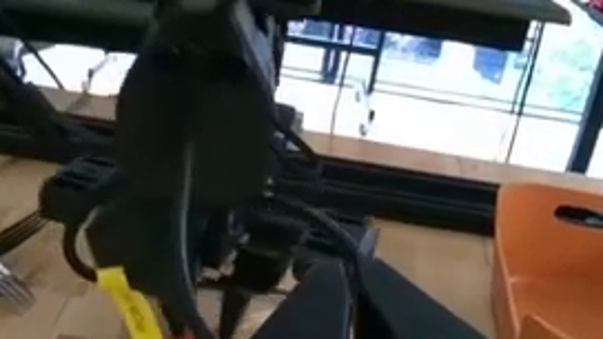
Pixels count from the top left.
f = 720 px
the spot at (x=382, y=72) vs the spot at (x=196, y=27), which is further away
Answer in a sentence.
Answer:
As for the spot at (x=382, y=72) and the spot at (x=196, y=27), the farther away is the spot at (x=382, y=72).
the spot at (x=342, y=162) vs the spot at (x=497, y=80), which is further away
Answer in a sentence.
Answer:
As for the spot at (x=342, y=162) and the spot at (x=497, y=80), the farther away is the spot at (x=497, y=80).
the spot at (x=85, y=118) vs the spot at (x=349, y=91), which is further away
Answer in a sentence.
Answer:
As for the spot at (x=85, y=118) and the spot at (x=349, y=91), the farther away is the spot at (x=349, y=91).
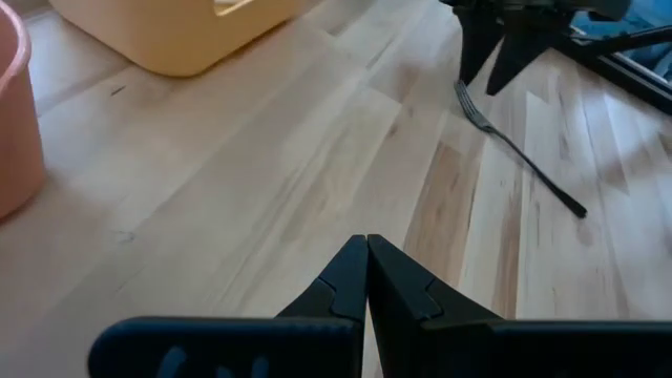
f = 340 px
the spot at (x=501, y=278) vs the spot at (x=64, y=202), which is further away
Answer in a sentence.
Answer:
As for the spot at (x=501, y=278) and the spot at (x=64, y=202), the farther away is the spot at (x=501, y=278).
the spot at (x=374, y=245) vs the spot at (x=602, y=308), which is further away
Answer in a sentence.
Answer:
As for the spot at (x=374, y=245) and the spot at (x=602, y=308), the farther away is the spot at (x=602, y=308).
the spot at (x=629, y=286) vs the spot at (x=83, y=352), which is further away
Answer in a sentence.
Answer:
As for the spot at (x=629, y=286) and the spot at (x=83, y=352), the farther away is the spot at (x=629, y=286).
